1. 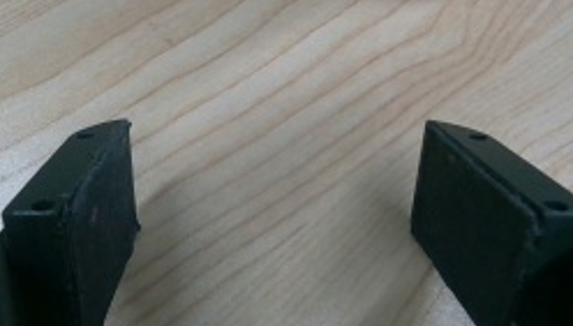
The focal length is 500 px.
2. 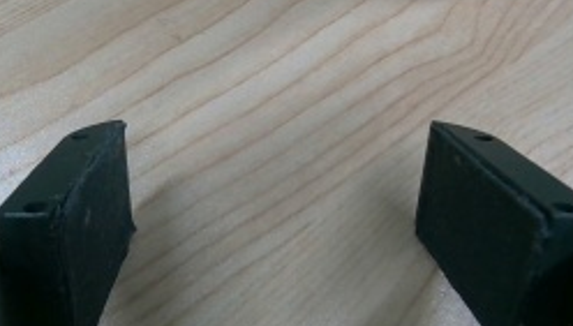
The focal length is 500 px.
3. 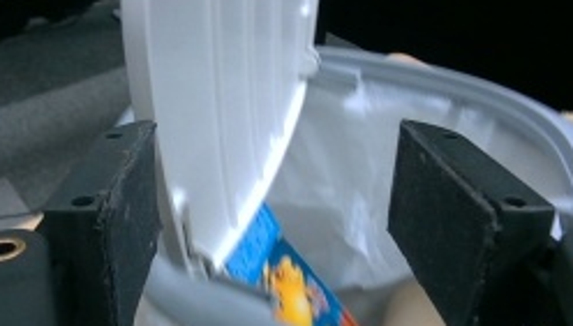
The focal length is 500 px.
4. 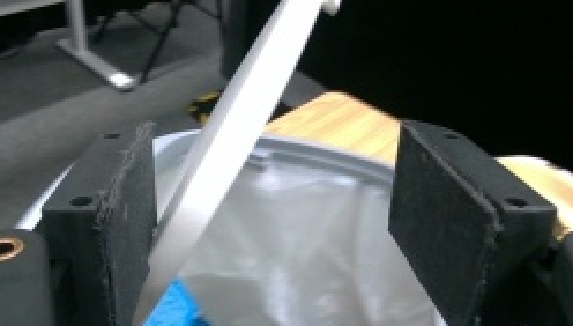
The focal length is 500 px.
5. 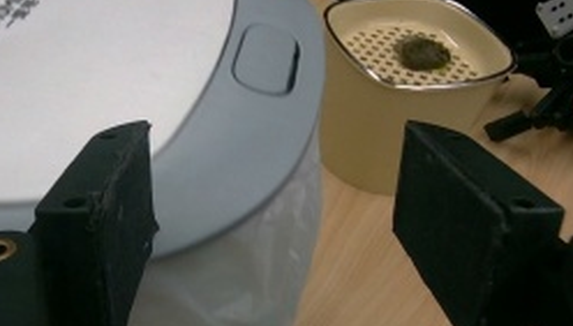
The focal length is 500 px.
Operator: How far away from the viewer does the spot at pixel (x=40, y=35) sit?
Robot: 16.7 cm.
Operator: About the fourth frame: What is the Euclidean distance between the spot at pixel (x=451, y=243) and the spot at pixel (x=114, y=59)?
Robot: 231.3 cm.
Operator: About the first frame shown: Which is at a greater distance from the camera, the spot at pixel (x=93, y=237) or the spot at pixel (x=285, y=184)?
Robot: The spot at pixel (x=285, y=184).
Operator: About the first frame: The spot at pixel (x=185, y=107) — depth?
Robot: 11.8 cm.
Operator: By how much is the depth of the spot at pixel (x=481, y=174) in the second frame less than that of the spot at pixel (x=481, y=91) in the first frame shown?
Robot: 4.7 cm.
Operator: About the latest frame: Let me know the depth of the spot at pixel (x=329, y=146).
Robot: 47.3 cm.
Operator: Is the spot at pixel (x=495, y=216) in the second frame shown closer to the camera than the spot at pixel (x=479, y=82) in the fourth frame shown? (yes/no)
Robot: Yes.
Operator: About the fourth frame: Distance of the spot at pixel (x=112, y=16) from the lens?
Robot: 245.5 cm.
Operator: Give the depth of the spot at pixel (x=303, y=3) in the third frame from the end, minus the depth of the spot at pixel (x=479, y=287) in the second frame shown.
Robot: 16.2 cm.
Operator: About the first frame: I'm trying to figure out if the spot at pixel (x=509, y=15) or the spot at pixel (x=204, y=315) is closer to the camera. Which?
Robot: The spot at pixel (x=204, y=315).
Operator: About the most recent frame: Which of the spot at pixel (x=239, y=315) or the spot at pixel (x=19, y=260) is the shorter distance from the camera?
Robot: The spot at pixel (x=19, y=260).
